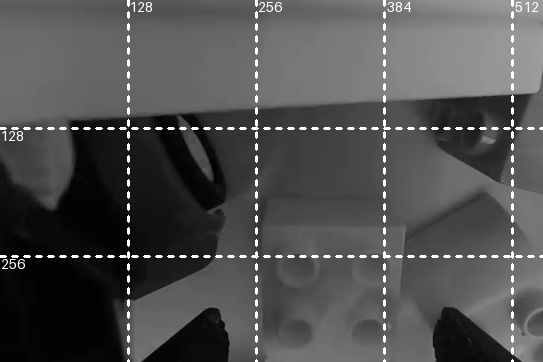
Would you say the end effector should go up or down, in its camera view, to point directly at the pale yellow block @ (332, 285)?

Up.

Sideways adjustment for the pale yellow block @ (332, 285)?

0.1 cm to the right.

